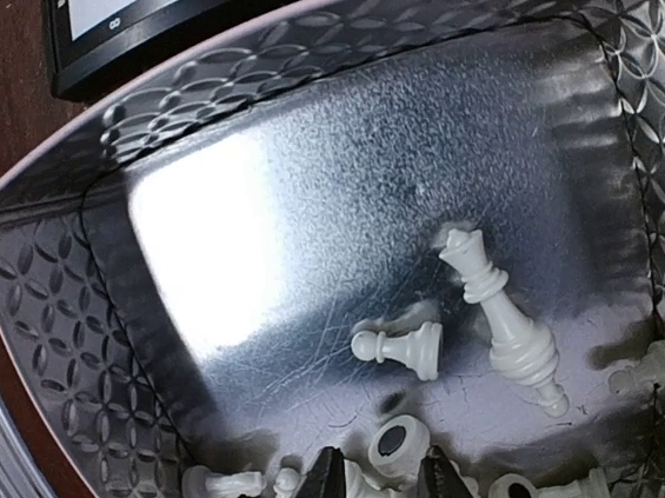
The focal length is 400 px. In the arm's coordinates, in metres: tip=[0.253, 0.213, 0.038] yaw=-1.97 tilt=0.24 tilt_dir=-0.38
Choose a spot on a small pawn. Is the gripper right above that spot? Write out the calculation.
Small pawn: pixel (417, 347)
Going straight down, the gripper lands at: (381, 415)
Gap right in the image ≈ 0.010 m
Gap up in the image ≈ 0.027 m
Image right, in the arm's axes = (cos(yaw), sin(yaw)) = (cos(-1.97), sin(-1.97)) = (-0.389, -0.921)
Image up, in the arm's axes = (-sin(yaw), cos(yaw)) = (0.921, -0.389)
Move = gap right · image right + gap up · image up = 0.010 · (-0.389, -0.921) + 0.027 · (0.921, -0.389) = (0.021, -0.020) m
Goal = tip + move = (0.253, 0.213) + (0.021, -0.020) = (0.274, 0.193) m
Distance to move = √(0.021² + (-0.020)²) = 0.029 m
Lined up (within 0.02 m)? 0.029 ≥ 0.02, so no
